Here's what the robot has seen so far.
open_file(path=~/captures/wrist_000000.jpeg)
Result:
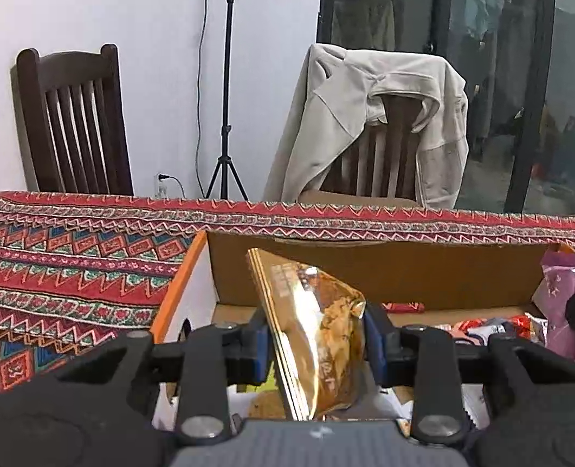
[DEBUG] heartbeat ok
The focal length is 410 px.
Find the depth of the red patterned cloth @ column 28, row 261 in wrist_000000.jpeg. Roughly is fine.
379 mm.
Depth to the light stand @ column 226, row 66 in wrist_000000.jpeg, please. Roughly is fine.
1533 mm.
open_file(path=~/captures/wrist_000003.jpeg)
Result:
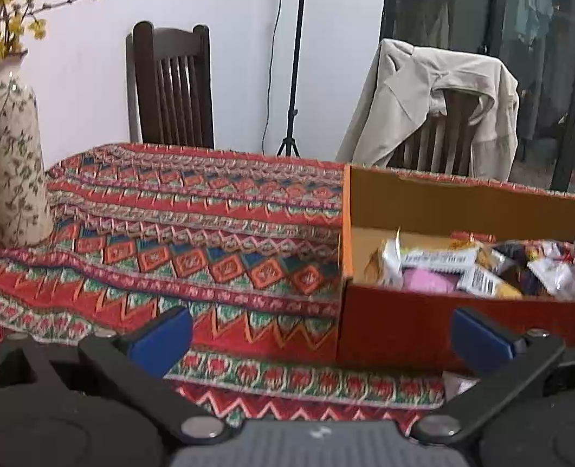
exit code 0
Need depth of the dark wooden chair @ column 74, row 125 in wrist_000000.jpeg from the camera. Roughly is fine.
780 mm.
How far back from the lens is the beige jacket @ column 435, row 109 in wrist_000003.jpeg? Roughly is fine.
1191 mm.
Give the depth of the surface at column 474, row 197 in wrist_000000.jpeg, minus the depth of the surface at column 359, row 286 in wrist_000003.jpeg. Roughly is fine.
1916 mm.
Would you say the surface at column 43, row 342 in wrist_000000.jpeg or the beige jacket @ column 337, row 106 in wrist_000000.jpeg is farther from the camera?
The beige jacket @ column 337, row 106 in wrist_000000.jpeg.
